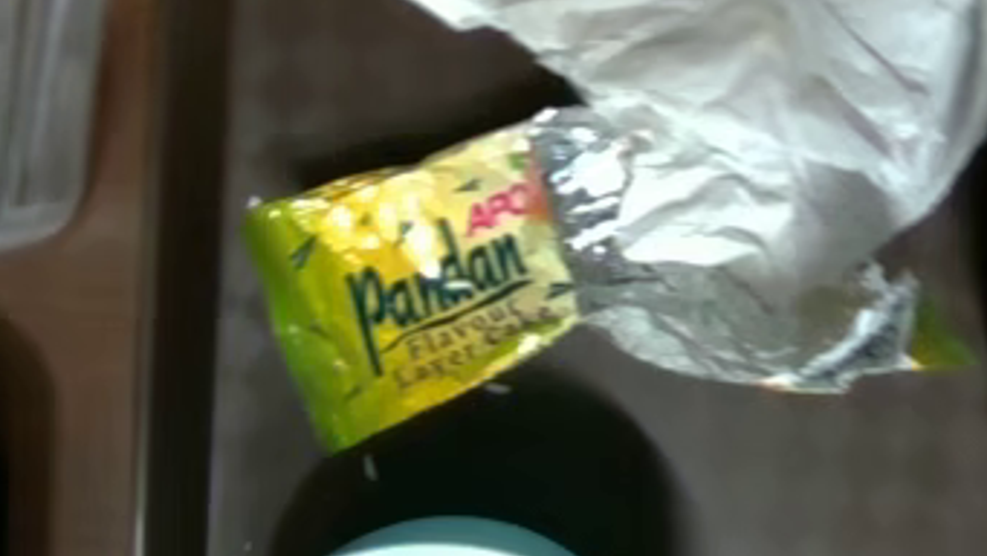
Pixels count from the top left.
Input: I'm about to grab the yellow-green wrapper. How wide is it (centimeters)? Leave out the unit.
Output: 6.6
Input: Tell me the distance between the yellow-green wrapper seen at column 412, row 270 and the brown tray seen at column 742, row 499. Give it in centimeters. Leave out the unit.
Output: 10.2
